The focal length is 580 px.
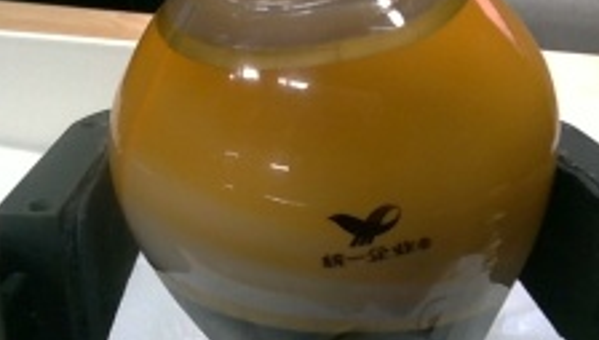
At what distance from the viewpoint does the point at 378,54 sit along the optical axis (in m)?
0.064

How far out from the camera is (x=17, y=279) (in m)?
0.072

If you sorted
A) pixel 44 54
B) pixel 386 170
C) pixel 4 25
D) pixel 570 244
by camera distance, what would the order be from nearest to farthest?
pixel 386 170, pixel 570 244, pixel 44 54, pixel 4 25

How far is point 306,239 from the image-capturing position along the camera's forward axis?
0.213 feet

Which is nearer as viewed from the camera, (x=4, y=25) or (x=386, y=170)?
(x=386, y=170)

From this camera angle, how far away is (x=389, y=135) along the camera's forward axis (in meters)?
0.063

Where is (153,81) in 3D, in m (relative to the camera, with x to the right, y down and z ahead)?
(-0.018, -0.011, 0.073)

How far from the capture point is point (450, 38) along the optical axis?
0.066 m

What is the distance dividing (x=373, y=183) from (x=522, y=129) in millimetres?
21

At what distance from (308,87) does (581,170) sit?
4.4 cm

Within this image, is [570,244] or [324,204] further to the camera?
[570,244]

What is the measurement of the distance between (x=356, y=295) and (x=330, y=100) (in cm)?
2.3

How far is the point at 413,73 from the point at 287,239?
0.075 feet

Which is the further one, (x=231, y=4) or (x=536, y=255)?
(x=536, y=255)

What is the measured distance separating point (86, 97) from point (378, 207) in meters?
0.307

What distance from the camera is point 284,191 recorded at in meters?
0.064

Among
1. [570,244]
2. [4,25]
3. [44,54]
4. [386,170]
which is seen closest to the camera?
[386,170]

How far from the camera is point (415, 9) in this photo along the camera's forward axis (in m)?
0.067

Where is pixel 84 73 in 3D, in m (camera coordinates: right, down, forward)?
(-0.123, -0.055, 0.326)

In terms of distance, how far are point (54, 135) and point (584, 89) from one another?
36.0cm

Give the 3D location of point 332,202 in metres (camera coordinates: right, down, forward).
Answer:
(0.004, 0.003, 0.063)

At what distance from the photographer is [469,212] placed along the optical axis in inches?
2.62

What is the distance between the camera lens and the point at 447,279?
7.1 cm
